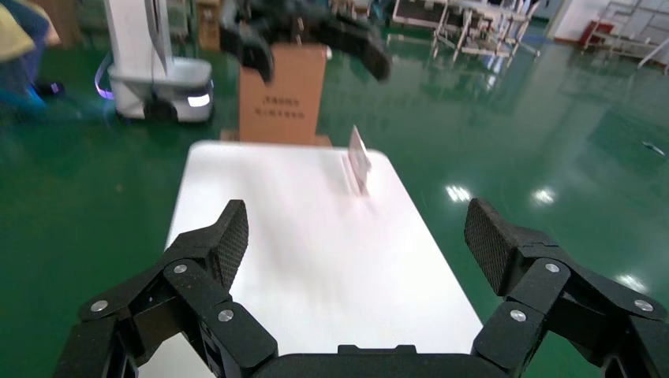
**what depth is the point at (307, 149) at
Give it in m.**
1.010 metres.

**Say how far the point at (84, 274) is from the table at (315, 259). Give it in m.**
1.152 metres.

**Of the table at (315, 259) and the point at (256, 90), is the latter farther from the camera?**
Yes.

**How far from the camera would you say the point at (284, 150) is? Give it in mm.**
997 millimetres.

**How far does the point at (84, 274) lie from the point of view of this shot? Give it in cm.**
133.0 centimetres.

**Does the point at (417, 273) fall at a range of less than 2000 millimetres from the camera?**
Yes.

